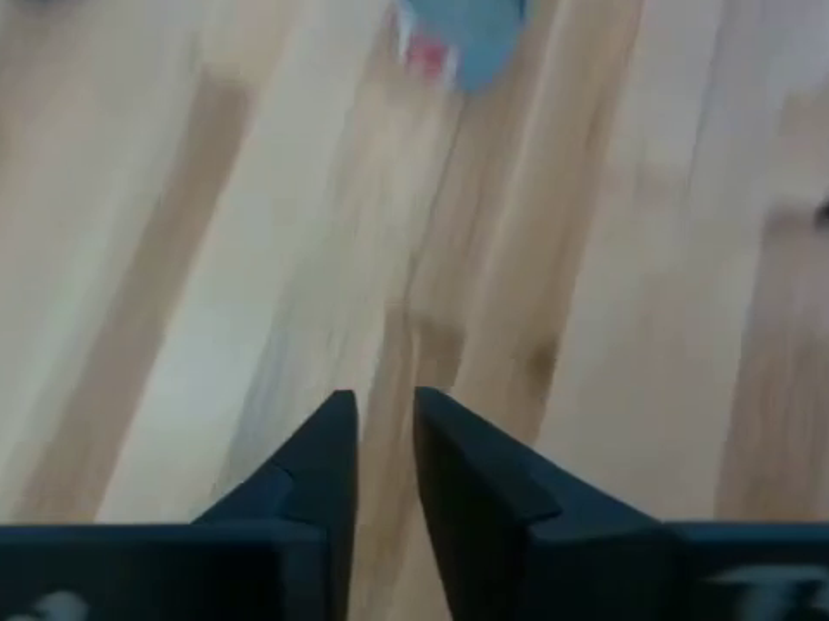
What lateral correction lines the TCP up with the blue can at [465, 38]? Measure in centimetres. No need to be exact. The arm's lateral step to align the jaws with the blue can at [465, 38] is 5 cm to the right.
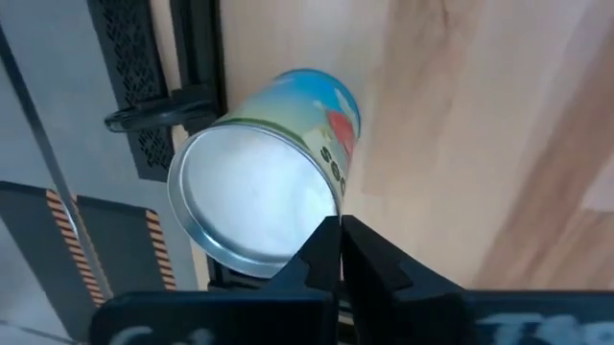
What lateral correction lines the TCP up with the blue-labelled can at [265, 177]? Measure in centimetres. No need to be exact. The arm's lateral step to align the jaws with the blue-labelled can at [265, 177] is 3 cm to the left.
